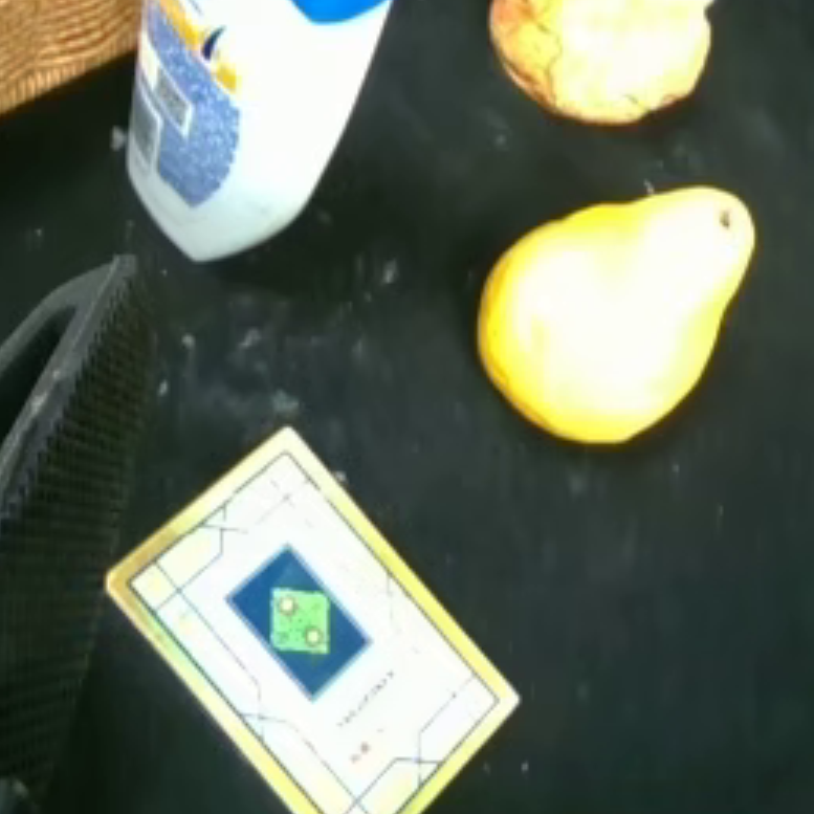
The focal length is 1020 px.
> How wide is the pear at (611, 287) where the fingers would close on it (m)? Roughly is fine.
0.06 m
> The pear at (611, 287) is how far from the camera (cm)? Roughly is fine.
28 cm
